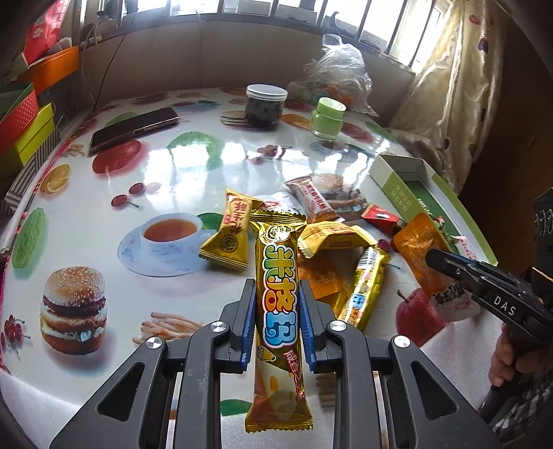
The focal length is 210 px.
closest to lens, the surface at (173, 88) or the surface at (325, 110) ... the surface at (325, 110)
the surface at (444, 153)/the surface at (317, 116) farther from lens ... the surface at (444, 153)
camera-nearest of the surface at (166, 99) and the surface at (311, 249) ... the surface at (311, 249)
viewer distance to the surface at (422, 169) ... 32.5 cm
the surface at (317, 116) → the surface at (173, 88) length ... 39.9 cm
